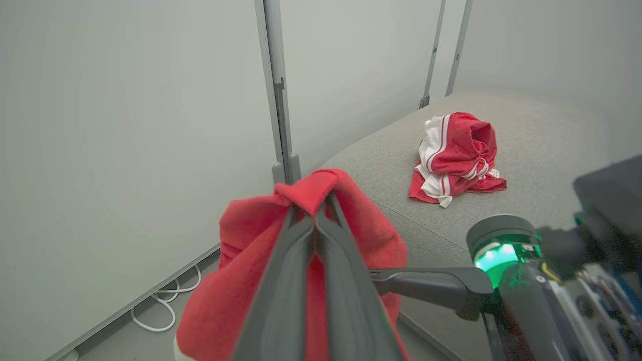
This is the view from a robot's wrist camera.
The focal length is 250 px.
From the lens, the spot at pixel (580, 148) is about 23.3 inches away.
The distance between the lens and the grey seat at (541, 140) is 24.3 inches.
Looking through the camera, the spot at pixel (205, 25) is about 20.6 inches away.
